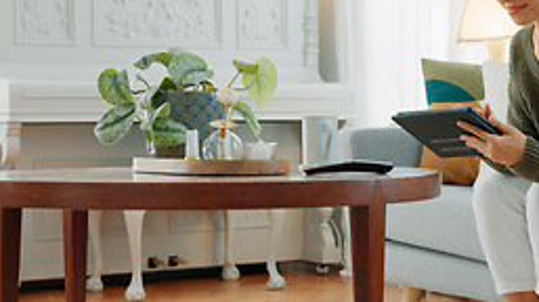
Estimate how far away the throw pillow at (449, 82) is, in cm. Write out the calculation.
Opposite edges: (423, 82), (483, 82)
Physical size across the view ≈ 18.5 cm
Size in the image = 483 - 423 = 60 px
Focal length ≈ 1190 px
Distance from the camera = focal length * physical size / size in the image = 1190 * 18.5 / 60 = 366.9 cm
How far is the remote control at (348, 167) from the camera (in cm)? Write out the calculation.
Opposite edges: (304, 168), (394, 167)
Physical size across the view ≈ 16.7 cm
Size in the image = sqrt((394 - 304)^2 + (168 - 167)^2) = 90 px
Distance from the camera = focal length * physical size / size in the image = 1190 * 16.7 / 90 = 220.8 cm
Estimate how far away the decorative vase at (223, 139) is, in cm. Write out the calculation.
Opposite edges: (202, 146), (244, 146)
Physical size across the view ≈ 8.1 cm
Size in the image = 244 - 202 = 42 px
Distance from the camera = focal length * physical size / size in the image = 1190 * 8.1 / 42 = 229.5 cm
